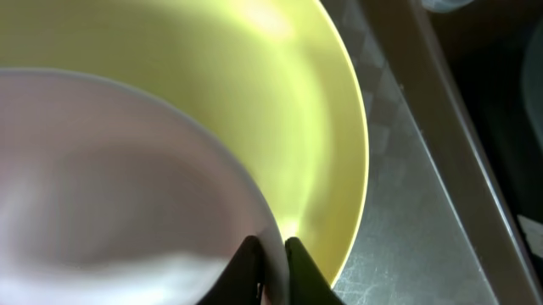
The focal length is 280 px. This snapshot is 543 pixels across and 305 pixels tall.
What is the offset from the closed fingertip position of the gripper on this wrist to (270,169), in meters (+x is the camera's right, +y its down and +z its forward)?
(-0.001, -0.027, 0.023)

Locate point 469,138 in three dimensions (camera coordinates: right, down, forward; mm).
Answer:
(86, -6, 120)

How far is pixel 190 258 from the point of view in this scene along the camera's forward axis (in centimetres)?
11.2

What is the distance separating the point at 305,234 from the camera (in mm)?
116

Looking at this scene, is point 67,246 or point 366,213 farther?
point 366,213

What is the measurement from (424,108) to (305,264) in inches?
3.75

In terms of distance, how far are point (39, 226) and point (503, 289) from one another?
8.49 inches

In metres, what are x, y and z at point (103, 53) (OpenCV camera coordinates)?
(-0.065, -0.038, 0.104)

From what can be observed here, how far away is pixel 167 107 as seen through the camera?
100 millimetres

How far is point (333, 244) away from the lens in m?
0.107

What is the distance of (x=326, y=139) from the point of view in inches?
4.45

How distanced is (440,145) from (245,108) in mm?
92

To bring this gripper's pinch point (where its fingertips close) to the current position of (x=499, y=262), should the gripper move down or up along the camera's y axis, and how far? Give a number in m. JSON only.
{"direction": "down", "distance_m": 0.021}

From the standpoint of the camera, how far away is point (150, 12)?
0.343ft

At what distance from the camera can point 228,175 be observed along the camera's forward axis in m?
0.106

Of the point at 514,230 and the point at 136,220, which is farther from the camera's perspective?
the point at 514,230

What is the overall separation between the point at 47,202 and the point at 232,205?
6.7 cm

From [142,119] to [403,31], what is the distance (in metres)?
0.116

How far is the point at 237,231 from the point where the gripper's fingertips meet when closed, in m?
0.020

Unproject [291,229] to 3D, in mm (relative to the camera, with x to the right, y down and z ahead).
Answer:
(8, 33, 118)

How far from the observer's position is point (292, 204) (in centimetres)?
11.8

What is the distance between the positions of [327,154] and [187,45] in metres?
0.071

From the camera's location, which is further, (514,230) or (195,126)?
(514,230)

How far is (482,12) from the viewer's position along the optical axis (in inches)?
4.98

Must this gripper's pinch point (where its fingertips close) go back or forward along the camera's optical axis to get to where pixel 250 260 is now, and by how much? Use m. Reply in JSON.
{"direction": "back", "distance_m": 0.020}
